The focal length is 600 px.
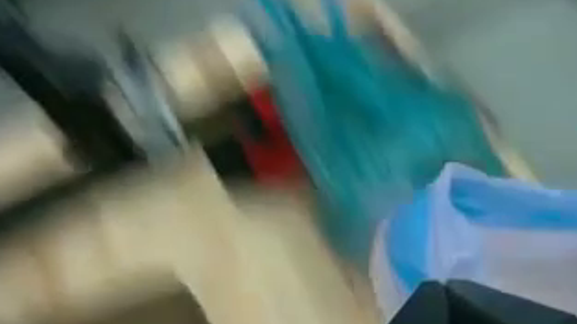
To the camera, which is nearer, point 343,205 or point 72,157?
point 343,205

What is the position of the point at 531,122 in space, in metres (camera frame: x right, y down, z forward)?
(0.672, -0.111, 1.572)

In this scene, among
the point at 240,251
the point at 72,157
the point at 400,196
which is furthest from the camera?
the point at 72,157

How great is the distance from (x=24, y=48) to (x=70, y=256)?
0.234m

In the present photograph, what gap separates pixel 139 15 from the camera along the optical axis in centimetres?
233.3

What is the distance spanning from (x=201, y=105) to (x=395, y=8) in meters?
1.379

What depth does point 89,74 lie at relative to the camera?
0.674 m

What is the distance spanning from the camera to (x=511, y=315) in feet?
0.267

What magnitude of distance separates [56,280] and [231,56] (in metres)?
0.353

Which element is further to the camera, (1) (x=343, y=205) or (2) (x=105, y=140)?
(2) (x=105, y=140)

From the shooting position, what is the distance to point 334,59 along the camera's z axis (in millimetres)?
600

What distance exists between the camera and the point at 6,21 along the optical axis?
633mm

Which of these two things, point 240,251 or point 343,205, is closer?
point 343,205

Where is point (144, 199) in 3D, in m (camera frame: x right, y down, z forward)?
(-0.165, 0.046, 0.737)

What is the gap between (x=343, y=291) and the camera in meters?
0.592

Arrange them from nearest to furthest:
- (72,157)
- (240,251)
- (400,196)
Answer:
(400,196) → (240,251) → (72,157)

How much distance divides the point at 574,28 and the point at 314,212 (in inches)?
56.90

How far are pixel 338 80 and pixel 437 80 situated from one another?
0.102m

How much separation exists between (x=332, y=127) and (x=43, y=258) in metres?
0.383

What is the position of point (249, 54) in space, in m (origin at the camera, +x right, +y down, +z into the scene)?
(-0.047, -0.142, 0.824)

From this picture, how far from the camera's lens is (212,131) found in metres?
0.717

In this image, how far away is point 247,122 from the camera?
68.9cm

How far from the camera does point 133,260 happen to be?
0.689m
